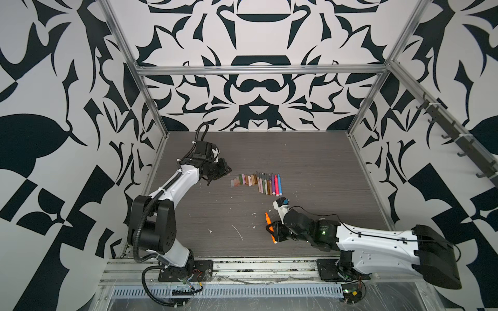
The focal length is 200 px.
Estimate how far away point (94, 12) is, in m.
0.731
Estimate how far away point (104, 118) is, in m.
0.764
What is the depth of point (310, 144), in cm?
120.0
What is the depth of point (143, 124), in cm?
105.1
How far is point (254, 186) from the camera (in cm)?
98.9
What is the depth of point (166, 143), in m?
1.220
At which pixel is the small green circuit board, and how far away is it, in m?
(352, 296), 0.709 m
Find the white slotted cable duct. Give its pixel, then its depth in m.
(152, 291), 0.713 m
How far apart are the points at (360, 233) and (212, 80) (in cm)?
90.9
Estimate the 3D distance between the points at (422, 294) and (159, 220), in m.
0.939
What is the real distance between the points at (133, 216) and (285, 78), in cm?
89.6
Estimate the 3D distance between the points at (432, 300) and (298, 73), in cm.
105.0
